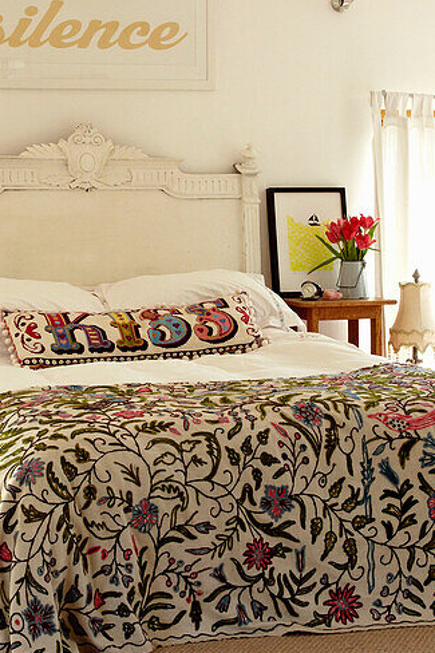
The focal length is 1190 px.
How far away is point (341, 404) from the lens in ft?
11.2

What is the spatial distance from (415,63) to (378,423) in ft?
9.86

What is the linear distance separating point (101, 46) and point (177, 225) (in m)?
0.88

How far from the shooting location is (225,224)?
18.2 feet

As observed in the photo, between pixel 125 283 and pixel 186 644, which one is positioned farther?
pixel 125 283

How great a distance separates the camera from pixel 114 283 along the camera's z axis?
524cm

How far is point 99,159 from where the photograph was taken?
5.28 meters

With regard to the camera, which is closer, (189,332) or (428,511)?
(428,511)

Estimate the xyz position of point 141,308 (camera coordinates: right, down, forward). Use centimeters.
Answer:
(-32, -8, 497)

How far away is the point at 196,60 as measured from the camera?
5.49 metres

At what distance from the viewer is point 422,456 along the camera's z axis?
3.35m

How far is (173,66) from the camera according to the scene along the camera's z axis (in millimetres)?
5453

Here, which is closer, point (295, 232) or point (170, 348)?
point (170, 348)

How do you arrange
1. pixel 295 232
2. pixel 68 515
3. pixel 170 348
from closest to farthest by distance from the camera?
pixel 68 515
pixel 170 348
pixel 295 232

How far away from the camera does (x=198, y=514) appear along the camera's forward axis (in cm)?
317

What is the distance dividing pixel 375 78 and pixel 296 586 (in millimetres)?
3244

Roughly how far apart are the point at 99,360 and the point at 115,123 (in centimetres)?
141

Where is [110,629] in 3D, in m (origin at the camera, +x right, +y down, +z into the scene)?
(-0.27, 0.77, 3.09)

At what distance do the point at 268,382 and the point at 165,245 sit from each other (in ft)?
5.95

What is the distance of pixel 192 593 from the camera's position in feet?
10.5

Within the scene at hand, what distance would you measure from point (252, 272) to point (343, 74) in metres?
1.09

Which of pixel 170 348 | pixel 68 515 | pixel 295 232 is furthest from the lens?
pixel 295 232

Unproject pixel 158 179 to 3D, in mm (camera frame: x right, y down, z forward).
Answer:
(-269, -670, 5413)
